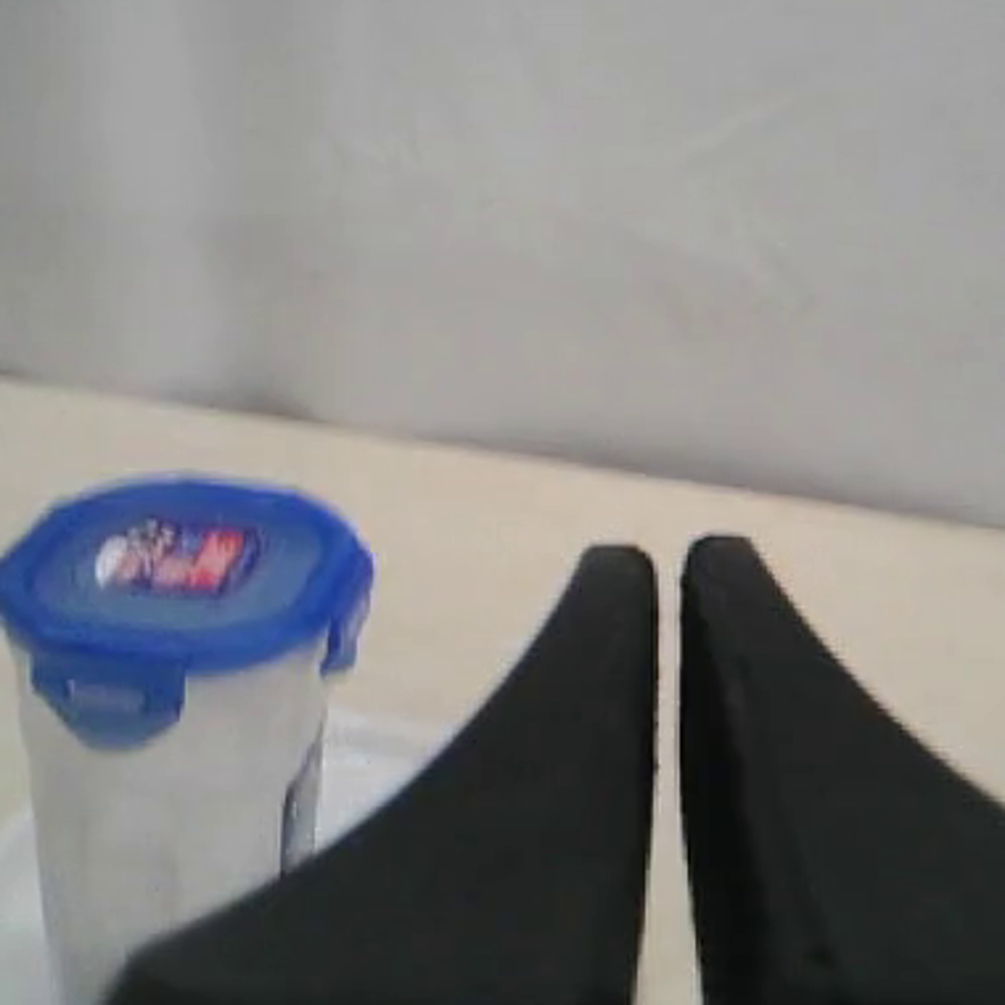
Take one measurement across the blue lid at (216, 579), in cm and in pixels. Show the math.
True size ≈ 8.1 cm
Edge pixels: (28, 648), (351, 531)
Size in the image = √((351 - 28)² + (648 - 531)²) = 344 px
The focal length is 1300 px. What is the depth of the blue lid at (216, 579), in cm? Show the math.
Depth = focal length × true size / size in the image = 1300 × 8.1 / 344 = 30.6 cm
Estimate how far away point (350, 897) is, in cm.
6.1
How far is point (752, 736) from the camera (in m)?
0.081
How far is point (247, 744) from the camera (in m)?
0.319
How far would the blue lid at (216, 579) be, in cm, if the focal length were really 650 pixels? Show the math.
Depth = focal length × true size / size in the image = 650 × 8.1 / 344 = 15.3 cm
